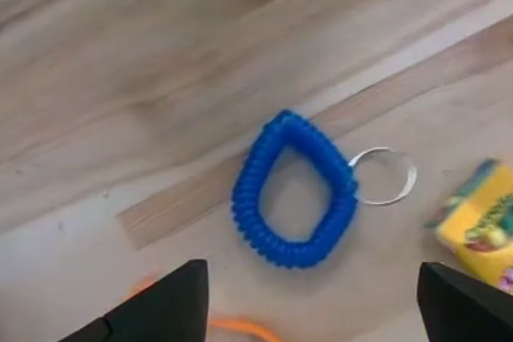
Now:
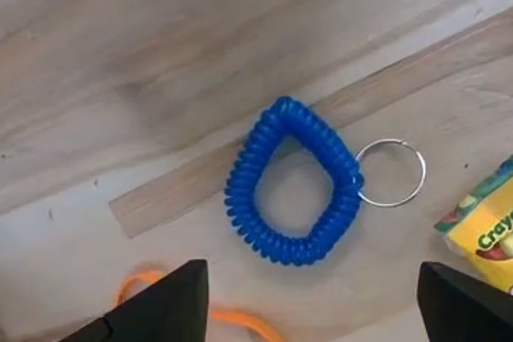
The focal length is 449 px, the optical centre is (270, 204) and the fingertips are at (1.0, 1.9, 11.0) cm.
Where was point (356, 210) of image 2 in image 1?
[353, 211]
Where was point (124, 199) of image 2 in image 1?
[133, 210]
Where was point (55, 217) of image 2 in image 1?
[65, 229]
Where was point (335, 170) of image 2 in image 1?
[332, 175]
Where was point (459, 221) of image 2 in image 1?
[446, 218]
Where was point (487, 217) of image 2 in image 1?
[470, 213]
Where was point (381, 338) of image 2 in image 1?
[381, 341]
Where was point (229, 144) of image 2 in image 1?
[233, 156]
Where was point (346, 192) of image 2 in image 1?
[343, 194]
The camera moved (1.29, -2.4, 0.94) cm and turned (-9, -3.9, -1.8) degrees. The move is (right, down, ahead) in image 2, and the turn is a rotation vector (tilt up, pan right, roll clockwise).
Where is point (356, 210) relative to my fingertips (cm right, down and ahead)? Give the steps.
Match in image 1: (353, 211)
Lens distortion: small
Without the rotation = (353, 211) rotated by (9, 3.9, 1.8) degrees = (387, 143)
Shift in y = 143 - 210 = -67 px
Pixels from centre = 143 - 204 = -61 px
Depth = (focal length · move down - pixels from centre · move ahead) / shift = (449 · (-2.4) - (-61) · 0.94) / (-67) = (-1077.6 - (-57.34)) / (-67) = -1020.26 / (-67) = 15.2 cm
Right of the camera = (x - centre x) · depth / focal length = (356 - 270) · 15.2 / 449 = 2.9 cm
Down from the camera = (y - centre y) · depth / focal length = (210 - 204) · 15.2 / 449 = 0.2 cm
From the fingertips = (right, down, depth) - fingertips = (2.9, 0.2, 15.2) - (1.0, 1.9, 11.0) = (1.9, -1.7, 4.2) cm
Would closing now pinch that exact spot? no
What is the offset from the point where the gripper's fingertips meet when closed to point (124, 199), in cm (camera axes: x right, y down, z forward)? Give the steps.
Match in image 1: (133, 210)
Lens distortion: small
Without the rotation = (133, 210) rotated by (9, 3.9, 1.8) degrees = (166, 136)
Shift in y = 136 - 199 = -63 px
Pixels from centre = 136 - 204 = -68 px
Depth = (focal length · move down - pixels from centre · move ahead) / shift = (449 · (-2.4) - (-68) · 0.94) / (-63) = (-1077.6 - (-63.92)) / (-63) = -1013.68 / (-63) = 16.1 cm
Right of the camera = (x - centre x) · depth / focal length = (124 - 270) · 16.1 / 449 = -5.2 cm
Down from the camera = (y - centre y) · depth / focal length = (199 - 204) · 16.1 / 449 = -0.2 cm
From the fingertips = (right, down, depth) - fingertips = (-5.2, -0.2, 16.1) - (1.0, 1.9, 11.0) = (-6.2, -2.1, 5.1) cm
Would closing now pinch that exact spot? no
